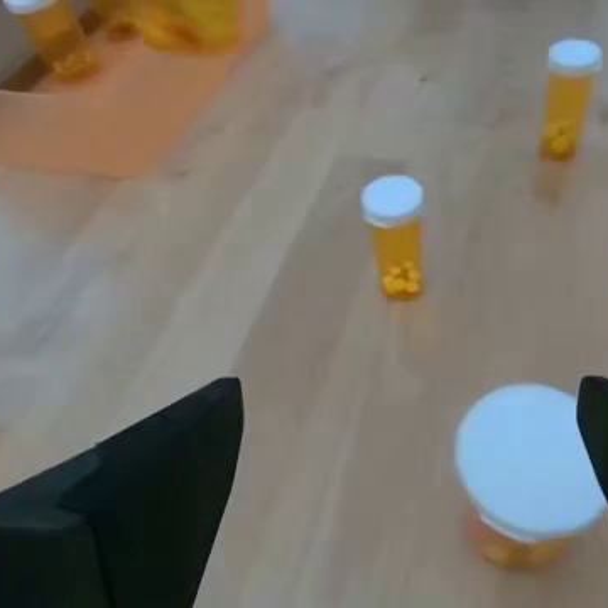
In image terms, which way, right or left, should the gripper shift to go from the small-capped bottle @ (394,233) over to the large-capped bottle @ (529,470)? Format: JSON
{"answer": "right"}
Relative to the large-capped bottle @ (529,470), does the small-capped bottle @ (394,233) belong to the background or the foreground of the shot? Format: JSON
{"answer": "the background"}
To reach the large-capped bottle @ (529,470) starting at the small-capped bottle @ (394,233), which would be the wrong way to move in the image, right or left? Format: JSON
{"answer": "left"}
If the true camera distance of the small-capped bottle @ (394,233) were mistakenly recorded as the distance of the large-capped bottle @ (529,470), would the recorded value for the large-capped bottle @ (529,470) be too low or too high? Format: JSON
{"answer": "too high"}
